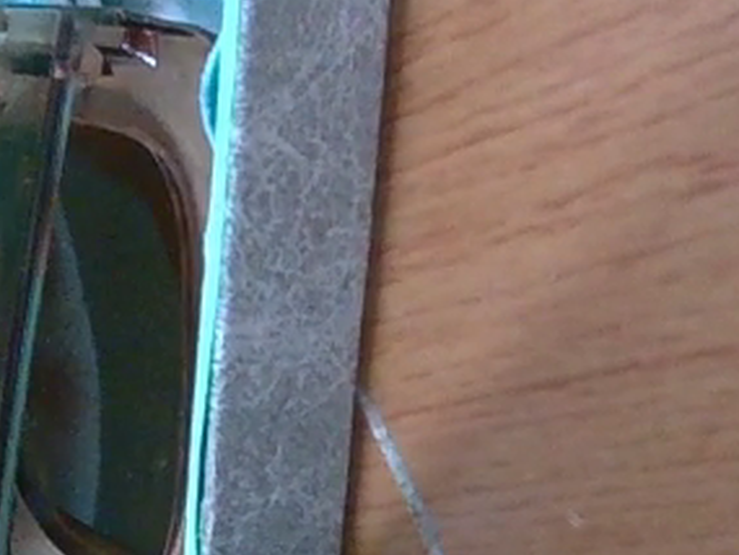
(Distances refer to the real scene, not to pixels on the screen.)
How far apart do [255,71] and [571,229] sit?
0.025 metres

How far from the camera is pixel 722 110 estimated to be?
0.217ft

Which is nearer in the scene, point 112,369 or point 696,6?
point 696,6

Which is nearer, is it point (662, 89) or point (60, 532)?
point (662, 89)

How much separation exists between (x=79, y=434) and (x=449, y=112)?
48 mm

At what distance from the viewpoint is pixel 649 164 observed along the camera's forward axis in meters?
0.070

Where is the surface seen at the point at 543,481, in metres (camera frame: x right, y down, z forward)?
(0.013, 0.016, 0.078)

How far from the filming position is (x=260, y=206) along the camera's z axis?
0.076m

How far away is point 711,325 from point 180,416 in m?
0.048

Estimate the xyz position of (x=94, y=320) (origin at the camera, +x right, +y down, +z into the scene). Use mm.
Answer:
(-26, 4, 95)

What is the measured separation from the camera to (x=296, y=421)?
82 millimetres

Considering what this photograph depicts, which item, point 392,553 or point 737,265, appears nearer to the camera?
point 737,265

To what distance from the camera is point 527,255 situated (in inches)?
3.03

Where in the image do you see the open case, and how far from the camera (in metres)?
[289, 208], 0.078 metres

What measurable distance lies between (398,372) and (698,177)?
3.1cm

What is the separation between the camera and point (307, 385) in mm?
82

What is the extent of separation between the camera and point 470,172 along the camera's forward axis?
0.079 m

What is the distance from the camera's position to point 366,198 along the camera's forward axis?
0.269 ft
